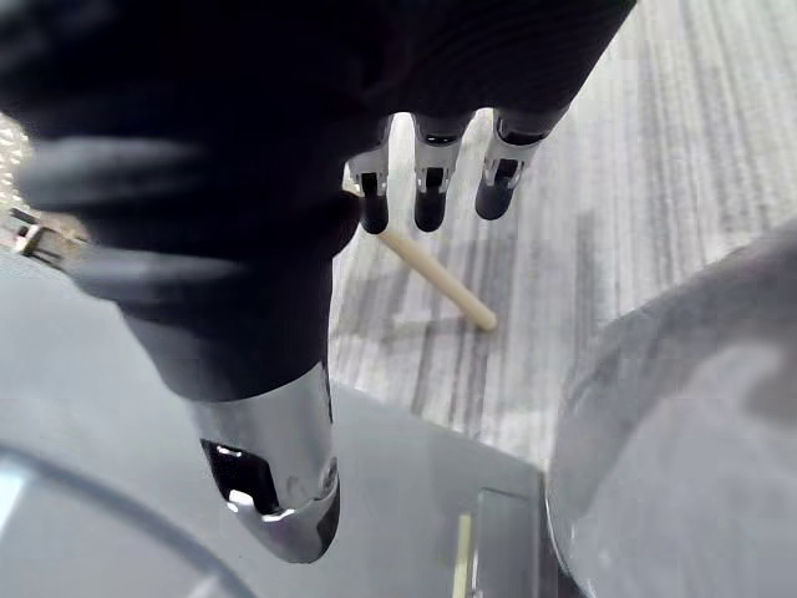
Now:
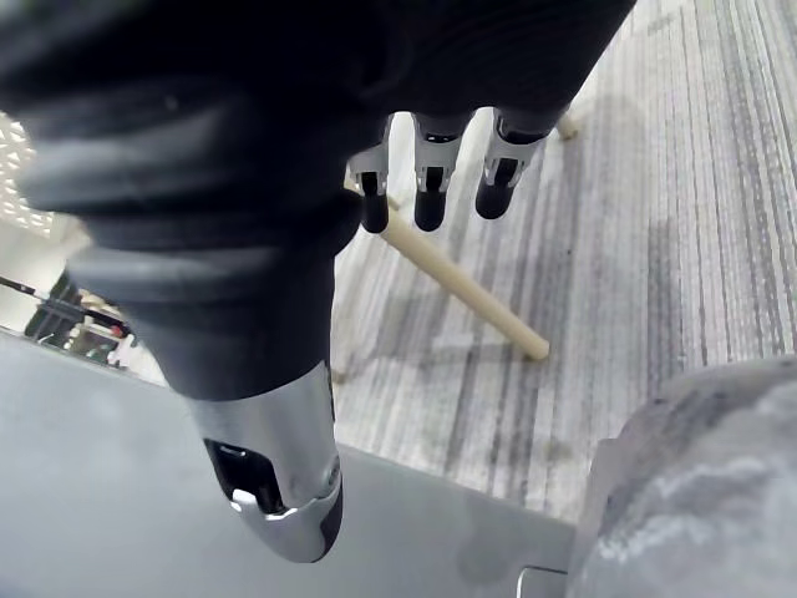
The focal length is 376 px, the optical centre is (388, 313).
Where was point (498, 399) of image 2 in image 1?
[454, 366]
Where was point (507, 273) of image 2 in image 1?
[460, 254]
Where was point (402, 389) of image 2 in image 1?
[365, 363]
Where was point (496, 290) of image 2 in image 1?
[451, 270]
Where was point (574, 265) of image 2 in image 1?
[517, 248]
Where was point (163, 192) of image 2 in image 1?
on the gripper
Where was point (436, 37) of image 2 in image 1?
on the gripper
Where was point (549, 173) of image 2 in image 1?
hidden
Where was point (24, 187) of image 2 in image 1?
on the gripper
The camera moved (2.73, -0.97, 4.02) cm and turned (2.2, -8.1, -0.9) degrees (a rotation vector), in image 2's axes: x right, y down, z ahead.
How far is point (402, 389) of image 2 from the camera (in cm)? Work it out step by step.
In image 1: (365, 363)
Lens distortion: small
Without the rotation = (365, 363) rotated by (-2.2, 8.1, 0.9) degrees = (417, 378)
Parallax in x = 417 − 402 = 15 px
Pixels from centre = 417 − 388 = 29 px
Depth = (focal length × move right − pixels from centre × move ahead) ÷ parallax = (376 × 2.73 − 29 × 4.02) ÷ 15 = (1026.48 − 116.58) ÷ 15 = 909.9 ÷ 15 = 60.7 cm
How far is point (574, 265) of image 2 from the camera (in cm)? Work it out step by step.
In image 1: (517, 248)
Lens distortion: small
Without the rotation = (517, 248) rotated by (-2.2, 8.1, 0.9) degrees = (580, 262)
Parallax in x = 580 − 574 = 6 px, too small to triangulate
Estimated depth ≈ 46.0 cm
